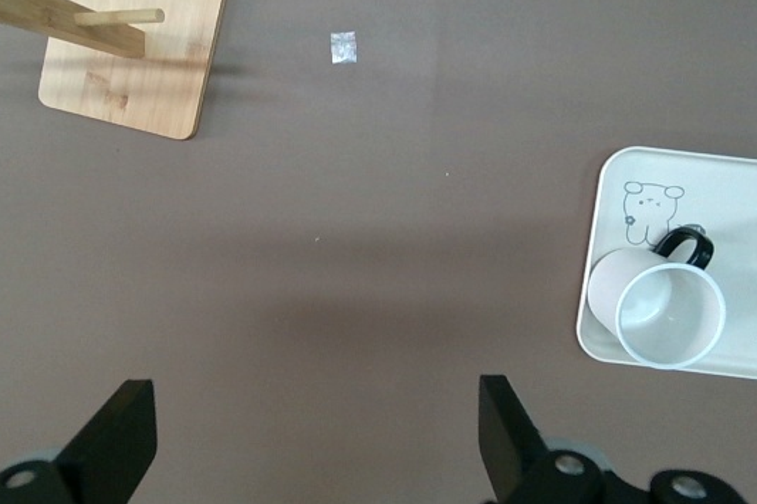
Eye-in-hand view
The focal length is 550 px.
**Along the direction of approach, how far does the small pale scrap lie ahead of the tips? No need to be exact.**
Roughly 392 millimetres.

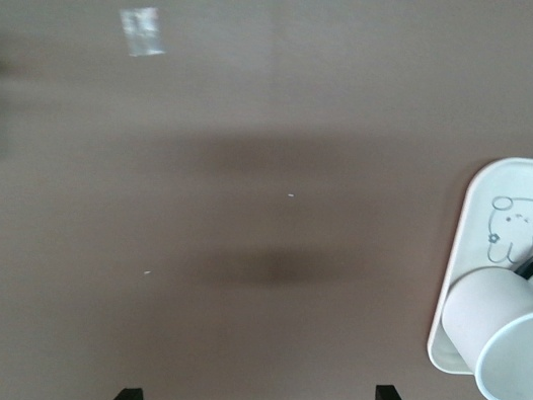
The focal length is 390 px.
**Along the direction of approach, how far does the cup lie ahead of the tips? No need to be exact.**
Roughly 199 millimetres.

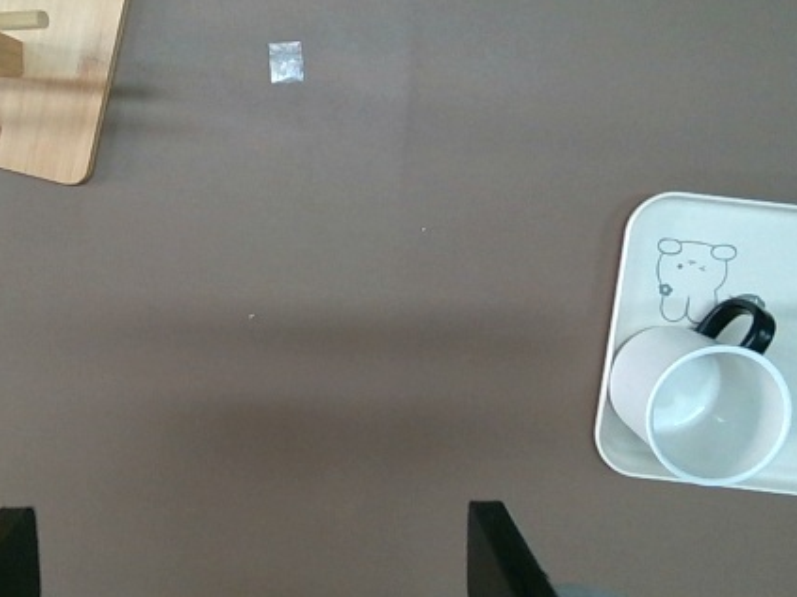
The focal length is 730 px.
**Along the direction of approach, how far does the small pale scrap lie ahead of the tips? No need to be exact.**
Roughly 394 millimetres.

